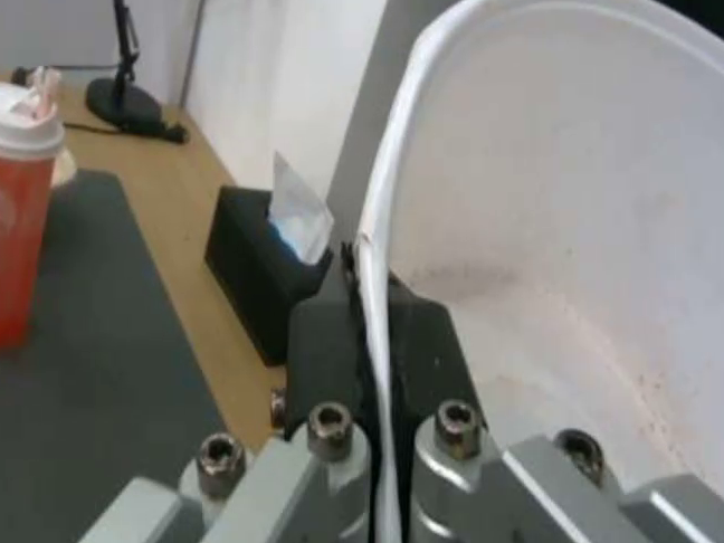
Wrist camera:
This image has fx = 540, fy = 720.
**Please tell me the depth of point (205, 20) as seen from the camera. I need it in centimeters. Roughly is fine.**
~117 centimeters

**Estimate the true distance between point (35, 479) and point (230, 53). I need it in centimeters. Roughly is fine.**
~78 centimeters

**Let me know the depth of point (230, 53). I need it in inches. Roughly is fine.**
~43 inches

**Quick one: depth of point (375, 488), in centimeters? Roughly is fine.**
~10 centimeters

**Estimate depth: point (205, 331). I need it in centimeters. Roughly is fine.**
~71 centimeters

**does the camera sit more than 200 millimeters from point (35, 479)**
Yes

